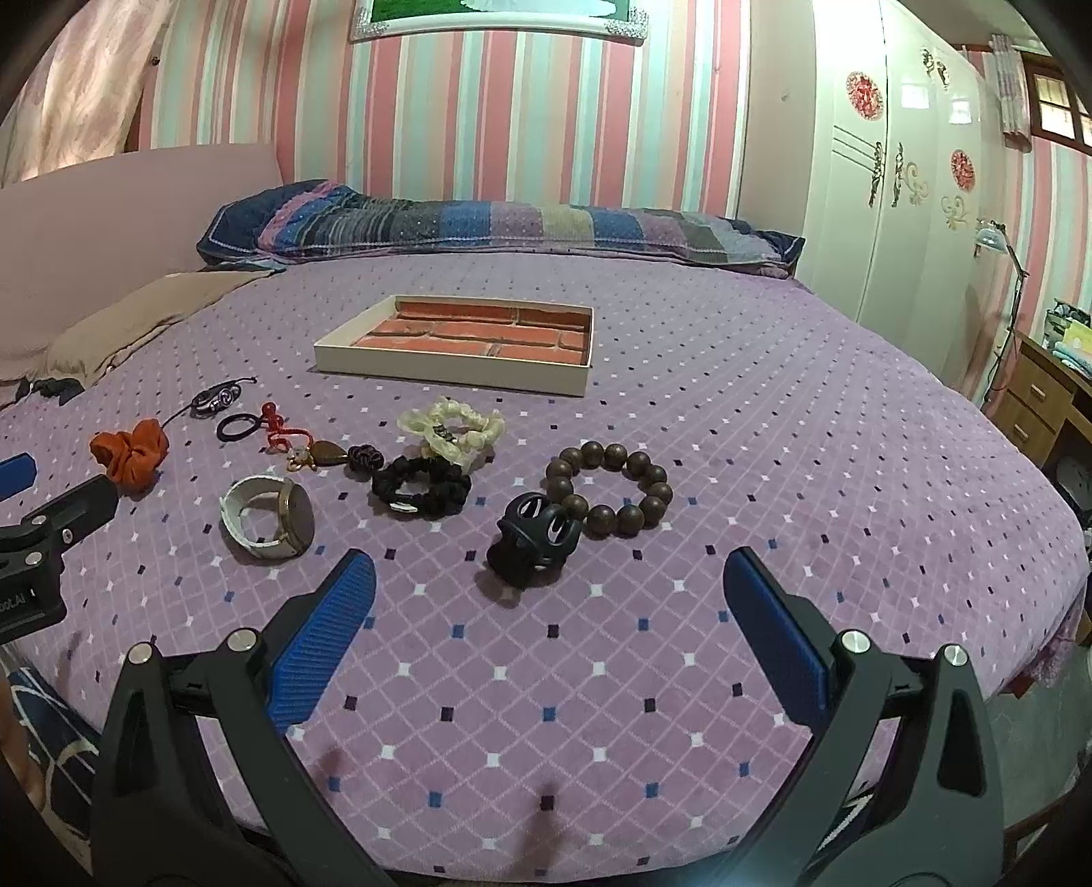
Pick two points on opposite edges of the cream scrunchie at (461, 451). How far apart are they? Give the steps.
Actual size: about 7.3 cm
Edges: (404, 412), (491, 444)
Apparent size = sqrt((491 - 404)^2 + (444 - 412)^2) = 93 px
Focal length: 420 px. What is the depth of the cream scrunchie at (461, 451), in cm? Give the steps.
Distance = focal length * actual size / apparent size = 420 * 7.3 / 93 = 33.0 cm
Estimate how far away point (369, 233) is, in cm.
117.2
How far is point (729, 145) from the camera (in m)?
1.546
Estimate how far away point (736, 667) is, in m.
0.201
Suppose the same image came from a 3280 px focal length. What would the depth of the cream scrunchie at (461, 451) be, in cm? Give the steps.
Distance = focal length * actual size / apparent size = 3280 * 7.3 / 93 = 257.5 cm
